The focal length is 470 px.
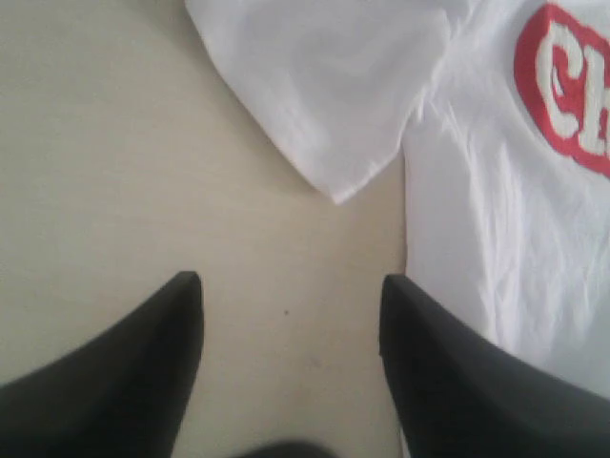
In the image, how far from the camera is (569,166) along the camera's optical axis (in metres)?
0.277

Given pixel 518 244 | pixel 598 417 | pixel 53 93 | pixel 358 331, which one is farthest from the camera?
pixel 518 244

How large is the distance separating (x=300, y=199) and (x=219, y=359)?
6.8 centimetres

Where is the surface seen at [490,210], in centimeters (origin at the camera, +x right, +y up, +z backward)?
(9.4, -0.1, -23.7)

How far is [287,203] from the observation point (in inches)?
7.35

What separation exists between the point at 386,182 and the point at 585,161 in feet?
0.508

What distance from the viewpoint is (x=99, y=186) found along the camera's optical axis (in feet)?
0.509

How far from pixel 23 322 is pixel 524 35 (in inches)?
10.52

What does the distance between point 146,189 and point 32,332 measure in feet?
0.181

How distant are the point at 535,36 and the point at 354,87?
0.124m

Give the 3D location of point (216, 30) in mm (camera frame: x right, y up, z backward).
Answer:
(-32, 66, -175)

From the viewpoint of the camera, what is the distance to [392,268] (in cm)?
21.0

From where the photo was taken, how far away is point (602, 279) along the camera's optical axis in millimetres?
294

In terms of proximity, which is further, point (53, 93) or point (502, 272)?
point (502, 272)

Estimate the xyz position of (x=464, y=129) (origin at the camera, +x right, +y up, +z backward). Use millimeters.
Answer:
(80, 39, -233)

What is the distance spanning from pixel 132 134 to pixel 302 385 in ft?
0.371

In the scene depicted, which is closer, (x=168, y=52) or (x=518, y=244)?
(x=168, y=52)

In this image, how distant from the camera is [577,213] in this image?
0.924 feet

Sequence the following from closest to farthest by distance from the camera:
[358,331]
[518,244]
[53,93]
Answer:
[53,93] < [358,331] < [518,244]

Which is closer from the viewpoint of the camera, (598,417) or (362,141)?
(598,417)

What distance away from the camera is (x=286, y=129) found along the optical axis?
0.615 ft

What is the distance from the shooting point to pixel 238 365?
0.172 m

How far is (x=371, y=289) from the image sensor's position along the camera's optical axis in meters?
0.203
